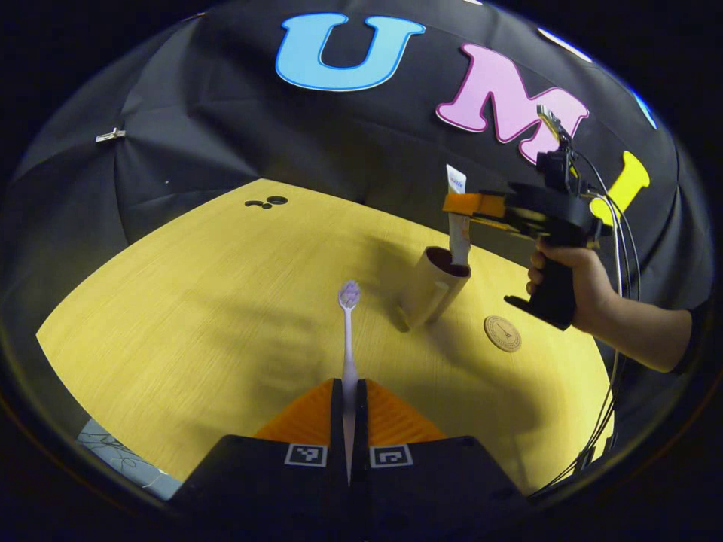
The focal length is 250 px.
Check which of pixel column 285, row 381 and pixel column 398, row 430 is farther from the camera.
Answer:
pixel column 285, row 381
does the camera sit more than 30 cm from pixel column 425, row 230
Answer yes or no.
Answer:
yes
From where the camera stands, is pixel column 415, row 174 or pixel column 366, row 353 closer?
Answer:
pixel column 366, row 353
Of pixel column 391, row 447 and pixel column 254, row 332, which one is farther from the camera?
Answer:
pixel column 254, row 332
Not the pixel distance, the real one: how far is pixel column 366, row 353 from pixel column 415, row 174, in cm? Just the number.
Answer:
47.7
